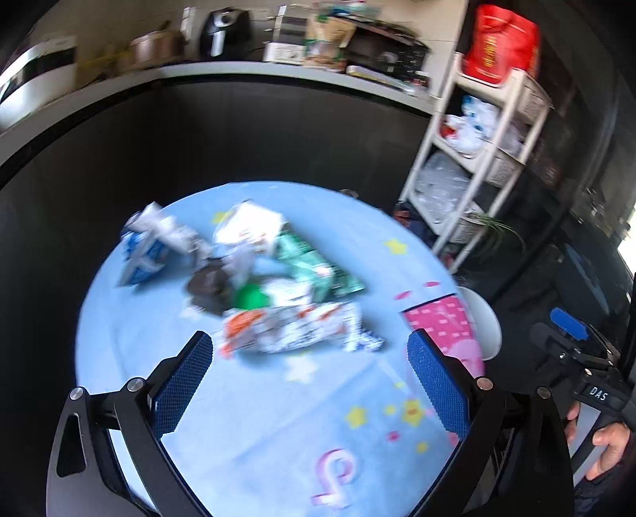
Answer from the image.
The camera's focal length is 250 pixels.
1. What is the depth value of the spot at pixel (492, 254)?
approx. 0.775 m
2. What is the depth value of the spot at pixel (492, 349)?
approx. 0.414 m
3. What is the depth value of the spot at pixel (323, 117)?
approx. 0.881 m
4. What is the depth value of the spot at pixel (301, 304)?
approx. 0.256 m
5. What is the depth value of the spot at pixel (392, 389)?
approx. 0.229 m
